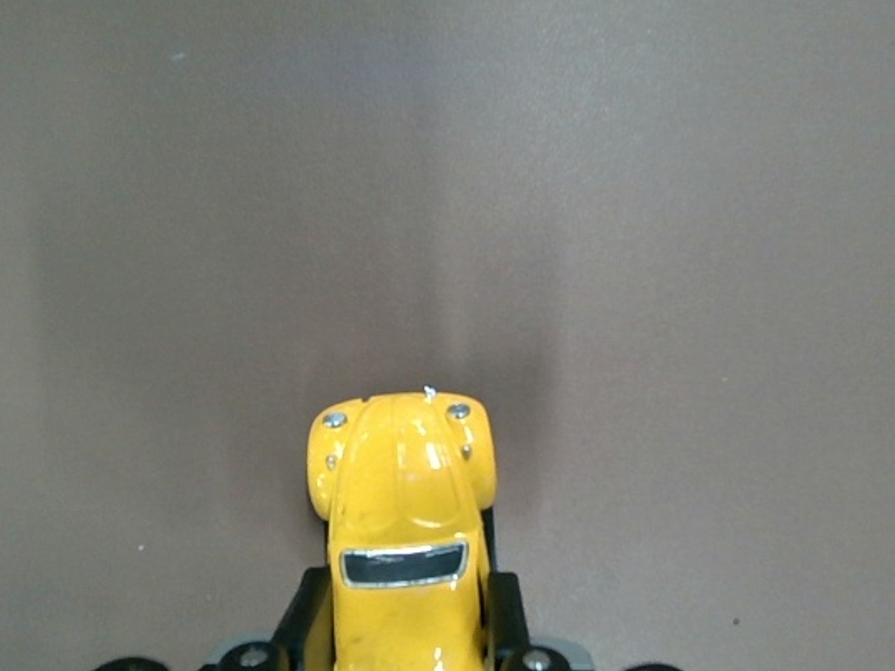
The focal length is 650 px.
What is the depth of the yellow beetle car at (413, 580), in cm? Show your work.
True size ~ 3.6 cm
Endpoints: (331, 580), (488, 580)
Size in the image = 488 - 331 = 157 px
Distance = focal length * true size / size in the image = 650 * 3.6 / 157 = 14.9 cm
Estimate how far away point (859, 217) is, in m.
0.177
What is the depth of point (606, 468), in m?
0.179
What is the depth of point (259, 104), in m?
0.171
